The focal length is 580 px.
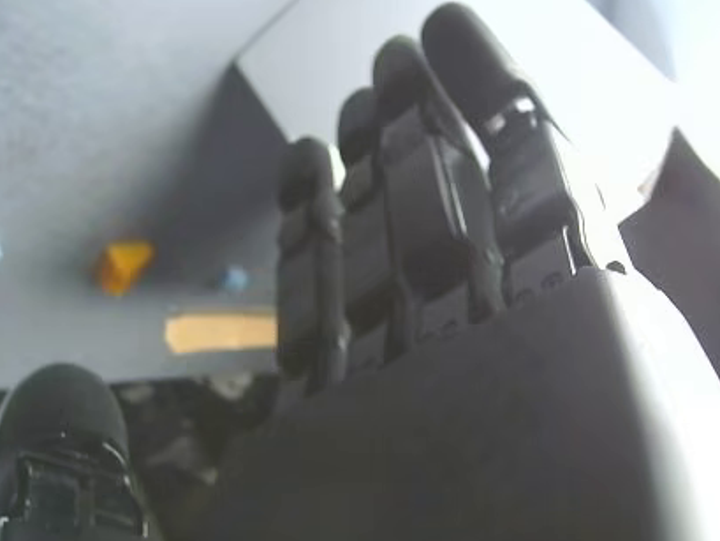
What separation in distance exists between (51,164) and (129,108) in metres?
0.052

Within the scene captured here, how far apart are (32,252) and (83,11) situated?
0.175 meters

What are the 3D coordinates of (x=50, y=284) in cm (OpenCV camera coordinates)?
(-21.6, 1.0, 39.6)

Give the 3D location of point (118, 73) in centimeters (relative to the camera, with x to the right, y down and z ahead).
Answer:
(-12.0, -9.8, 28.2)

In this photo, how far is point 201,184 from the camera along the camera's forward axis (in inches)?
15.60

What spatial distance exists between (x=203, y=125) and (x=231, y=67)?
0.145 ft

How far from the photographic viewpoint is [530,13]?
0.257m

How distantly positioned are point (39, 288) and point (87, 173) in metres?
0.115

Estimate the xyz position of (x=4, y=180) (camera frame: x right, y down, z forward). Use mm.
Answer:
(-187, -47, 298)

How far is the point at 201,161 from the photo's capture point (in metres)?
0.376

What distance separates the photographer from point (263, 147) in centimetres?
39.7

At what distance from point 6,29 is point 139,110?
0.083m

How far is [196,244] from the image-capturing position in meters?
0.458

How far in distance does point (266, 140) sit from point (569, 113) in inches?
8.44

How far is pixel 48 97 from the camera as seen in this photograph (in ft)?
0.891

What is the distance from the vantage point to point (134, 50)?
0.908ft

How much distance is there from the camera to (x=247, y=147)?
1.273 ft

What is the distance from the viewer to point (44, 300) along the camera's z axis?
0.411 m
